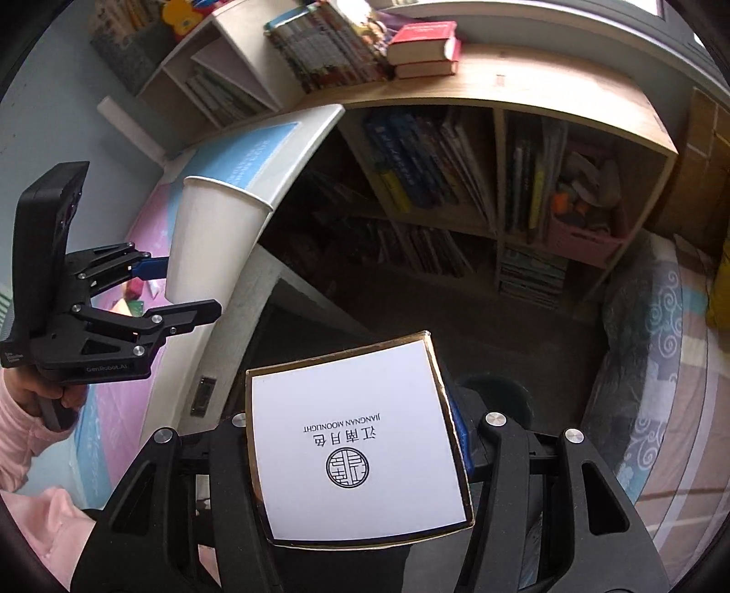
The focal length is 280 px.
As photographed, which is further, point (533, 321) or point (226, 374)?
point (533, 321)

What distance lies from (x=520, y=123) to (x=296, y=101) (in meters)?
0.446

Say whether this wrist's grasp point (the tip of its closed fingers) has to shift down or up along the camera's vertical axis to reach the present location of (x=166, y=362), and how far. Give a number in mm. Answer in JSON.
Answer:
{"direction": "down", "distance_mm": 50}

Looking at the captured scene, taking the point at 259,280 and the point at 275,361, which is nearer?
the point at 259,280

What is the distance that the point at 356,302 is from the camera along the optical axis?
1100mm

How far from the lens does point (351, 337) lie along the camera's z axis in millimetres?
1040

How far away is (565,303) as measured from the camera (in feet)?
2.551

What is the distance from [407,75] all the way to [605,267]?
0.587 metres

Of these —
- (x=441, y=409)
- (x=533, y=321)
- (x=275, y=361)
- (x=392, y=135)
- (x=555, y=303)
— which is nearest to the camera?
(x=441, y=409)

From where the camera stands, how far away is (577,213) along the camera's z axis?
1.542ft

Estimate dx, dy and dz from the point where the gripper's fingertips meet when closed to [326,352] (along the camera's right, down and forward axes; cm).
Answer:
(-16.1, 17.6, 91.7)

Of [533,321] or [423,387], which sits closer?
[423,387]

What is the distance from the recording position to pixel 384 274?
43.30 inches

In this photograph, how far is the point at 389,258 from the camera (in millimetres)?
1034

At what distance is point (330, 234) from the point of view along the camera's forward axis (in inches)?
35.98

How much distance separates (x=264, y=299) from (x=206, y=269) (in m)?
0.352

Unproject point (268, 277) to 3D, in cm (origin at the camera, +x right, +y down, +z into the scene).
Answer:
(-18.7, -3.7, 50.1)

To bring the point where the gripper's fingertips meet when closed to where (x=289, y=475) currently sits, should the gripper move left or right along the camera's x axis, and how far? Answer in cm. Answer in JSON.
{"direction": "left", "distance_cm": 2.0}

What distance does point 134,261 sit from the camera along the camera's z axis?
16.1 cm

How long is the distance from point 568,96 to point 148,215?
924 mm

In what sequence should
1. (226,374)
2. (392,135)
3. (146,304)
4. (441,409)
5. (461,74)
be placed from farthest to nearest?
(392,135) > (226,374) > (146,304) > (461,74) > (441,409)

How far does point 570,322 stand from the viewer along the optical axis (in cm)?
77.9

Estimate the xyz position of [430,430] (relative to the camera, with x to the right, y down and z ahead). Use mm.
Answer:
(14, 31, 60)

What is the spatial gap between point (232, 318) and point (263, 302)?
0.074 m

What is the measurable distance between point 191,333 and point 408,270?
2.827 ft

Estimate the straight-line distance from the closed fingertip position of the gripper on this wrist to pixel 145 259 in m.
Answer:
0.192

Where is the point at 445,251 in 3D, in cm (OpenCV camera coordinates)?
(24.5, -14.8, 87.0)
